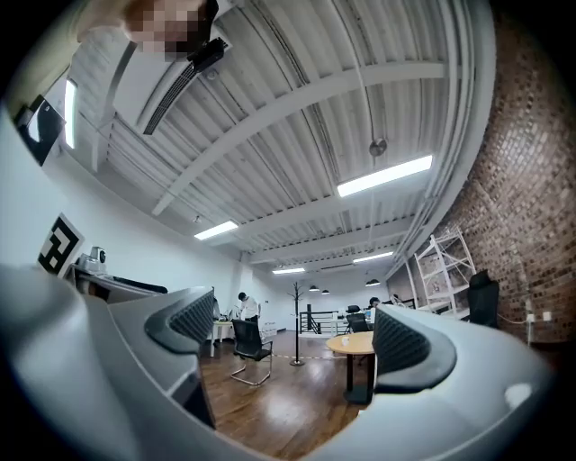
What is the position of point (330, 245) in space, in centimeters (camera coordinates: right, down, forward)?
(110.5, 51.9, 354.1)

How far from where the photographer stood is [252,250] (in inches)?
182.95

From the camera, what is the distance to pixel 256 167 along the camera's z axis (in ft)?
6.178

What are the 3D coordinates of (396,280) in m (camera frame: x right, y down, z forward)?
(4.894, 2.498, 5.044)

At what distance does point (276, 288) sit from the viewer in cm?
601.3

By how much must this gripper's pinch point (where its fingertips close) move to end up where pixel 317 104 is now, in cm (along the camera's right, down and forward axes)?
(30.8, -137.1, 106.8)

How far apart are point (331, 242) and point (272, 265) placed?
340.2 centimetres

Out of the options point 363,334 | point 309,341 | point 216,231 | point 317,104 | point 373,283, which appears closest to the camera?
point 317,104

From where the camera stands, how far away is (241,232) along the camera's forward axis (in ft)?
10.090

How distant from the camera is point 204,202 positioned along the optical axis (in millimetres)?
2482

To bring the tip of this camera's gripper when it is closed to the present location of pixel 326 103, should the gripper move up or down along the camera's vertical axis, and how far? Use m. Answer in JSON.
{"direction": "up", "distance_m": 1.373}

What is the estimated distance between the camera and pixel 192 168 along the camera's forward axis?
1514mm

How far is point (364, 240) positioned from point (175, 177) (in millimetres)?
4256

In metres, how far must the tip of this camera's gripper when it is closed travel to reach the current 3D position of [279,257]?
4.155

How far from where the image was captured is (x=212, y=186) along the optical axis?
84.75 inches

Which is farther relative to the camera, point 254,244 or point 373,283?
point 373,283

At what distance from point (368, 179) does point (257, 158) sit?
4.698ft

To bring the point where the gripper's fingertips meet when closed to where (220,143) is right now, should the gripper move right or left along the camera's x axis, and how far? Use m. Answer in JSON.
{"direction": "left", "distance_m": 0.743}

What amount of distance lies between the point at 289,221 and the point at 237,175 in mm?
1235

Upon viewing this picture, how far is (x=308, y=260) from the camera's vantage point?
556.3 cm

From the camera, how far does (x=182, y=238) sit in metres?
2.947

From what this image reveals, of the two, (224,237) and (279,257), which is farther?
(279,257)

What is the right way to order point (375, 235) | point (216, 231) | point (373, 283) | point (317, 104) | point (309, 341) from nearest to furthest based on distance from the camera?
point (317, 104) → point (216, 231) → point (375, 235) → point (309, 341) → point (373, 283)

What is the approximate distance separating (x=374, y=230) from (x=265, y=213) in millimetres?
2739

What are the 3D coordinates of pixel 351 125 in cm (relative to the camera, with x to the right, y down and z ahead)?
(74.4, -120.8, 133.4)

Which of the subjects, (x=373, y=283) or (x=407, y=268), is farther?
(x=373, y=283)

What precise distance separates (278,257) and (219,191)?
266.5cm
